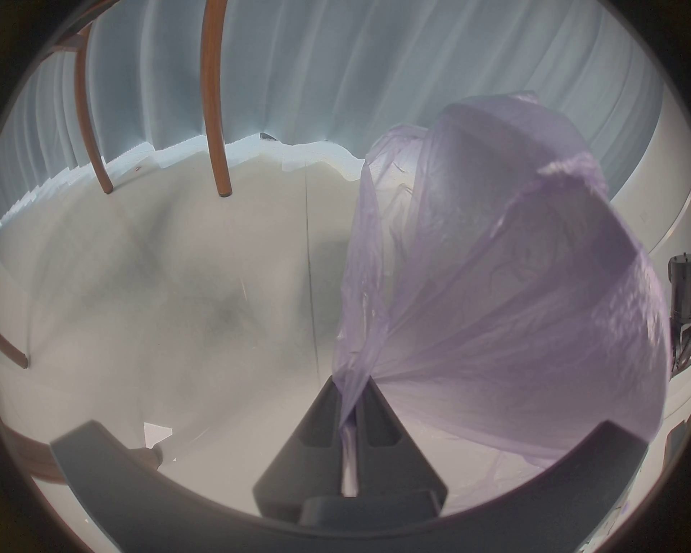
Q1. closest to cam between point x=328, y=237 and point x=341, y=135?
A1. Point x=328, y=237

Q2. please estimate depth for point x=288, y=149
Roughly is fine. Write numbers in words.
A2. Forty-eight centimetres

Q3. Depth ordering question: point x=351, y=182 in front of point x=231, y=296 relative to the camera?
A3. Nope

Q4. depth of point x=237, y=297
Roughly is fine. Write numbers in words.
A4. Twenty-three centimetres

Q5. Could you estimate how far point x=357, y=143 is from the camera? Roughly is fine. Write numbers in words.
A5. Forty-six centimetres

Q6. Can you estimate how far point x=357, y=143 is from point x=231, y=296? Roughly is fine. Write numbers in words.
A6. Fifty centimetres

